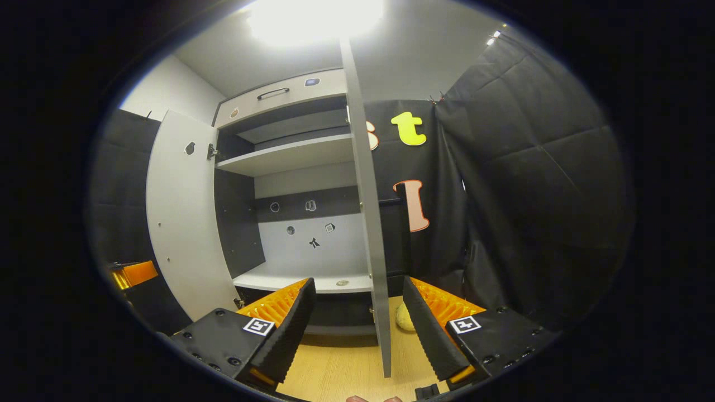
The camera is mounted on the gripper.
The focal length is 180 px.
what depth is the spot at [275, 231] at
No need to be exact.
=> approx. 26 inches
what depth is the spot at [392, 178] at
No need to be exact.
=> approx. 37 inches
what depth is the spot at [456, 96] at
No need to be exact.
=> approx. 29 inches
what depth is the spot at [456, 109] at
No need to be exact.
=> approx. 31 inches
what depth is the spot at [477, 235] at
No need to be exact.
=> approx. 32 inches
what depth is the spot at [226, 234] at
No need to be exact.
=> approx. 19 inches
